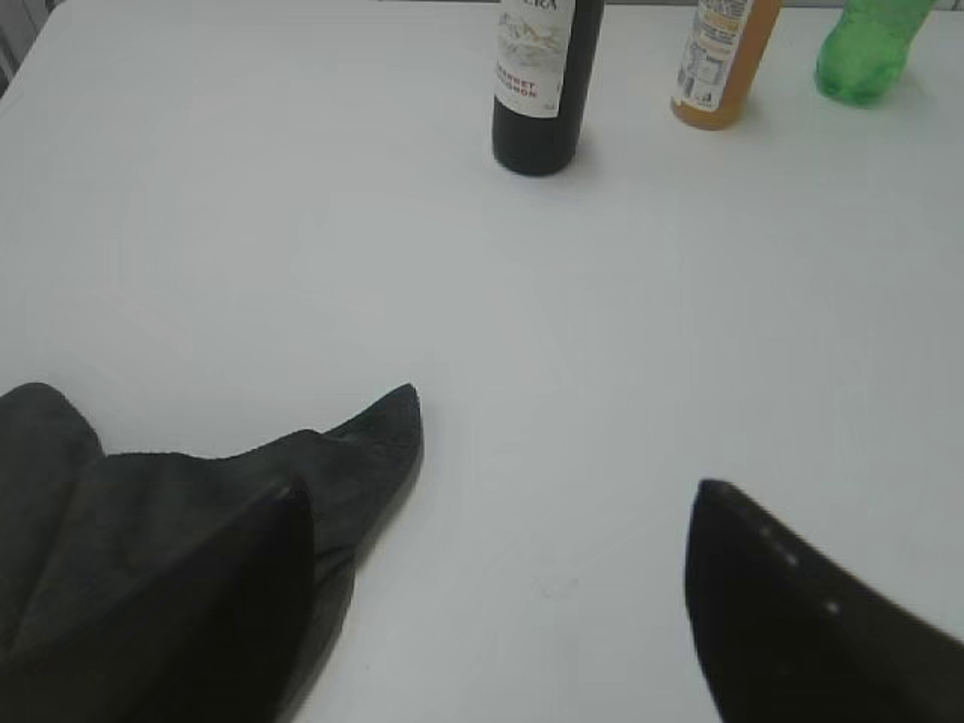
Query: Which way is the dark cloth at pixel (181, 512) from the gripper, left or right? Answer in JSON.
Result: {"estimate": "left"}
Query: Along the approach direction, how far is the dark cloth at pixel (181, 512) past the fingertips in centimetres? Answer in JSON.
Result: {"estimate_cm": 15.1}
